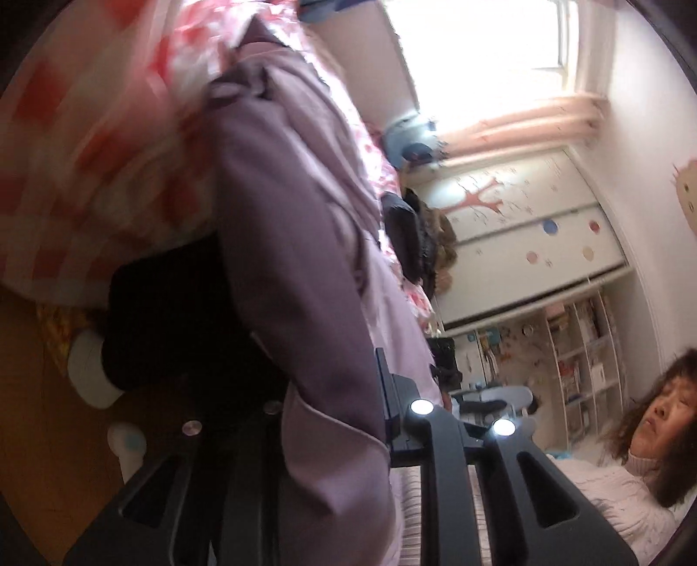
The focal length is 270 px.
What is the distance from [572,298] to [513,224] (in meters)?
0.72

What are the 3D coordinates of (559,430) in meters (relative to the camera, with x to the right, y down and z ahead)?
(1.786, 1.185, 1.502)

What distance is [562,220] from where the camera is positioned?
1507mm

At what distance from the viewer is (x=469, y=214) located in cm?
180.2

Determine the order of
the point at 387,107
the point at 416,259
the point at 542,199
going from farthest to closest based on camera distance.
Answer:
1. the point at 542,199
2. the point at 387,107
3. the point at 416,259

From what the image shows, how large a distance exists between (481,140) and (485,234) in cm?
68.7

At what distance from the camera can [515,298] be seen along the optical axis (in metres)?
1.58

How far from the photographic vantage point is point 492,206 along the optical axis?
5.723 ft

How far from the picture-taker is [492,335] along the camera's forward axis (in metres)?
1.78

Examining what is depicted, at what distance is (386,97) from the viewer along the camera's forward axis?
1.25 metres

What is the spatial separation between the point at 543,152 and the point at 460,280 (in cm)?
144.4

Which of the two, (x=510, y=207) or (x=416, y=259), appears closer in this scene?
(x=416, y=259)

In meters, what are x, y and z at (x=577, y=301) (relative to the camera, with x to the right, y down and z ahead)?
(1.857, 0.085, 1.575)

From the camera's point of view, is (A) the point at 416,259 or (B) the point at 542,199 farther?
(B) the point at 542,199

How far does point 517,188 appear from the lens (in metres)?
1.68

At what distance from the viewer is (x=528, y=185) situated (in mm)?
1645

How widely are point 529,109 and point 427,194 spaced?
1.09 metres

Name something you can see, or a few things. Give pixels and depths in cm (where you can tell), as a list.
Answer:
- white sweater (624, 504)
- wardrobe (536, 235): 158.2 cm
- large purple garment (296, 270)
- pink-and-red checked cover (87, 144)
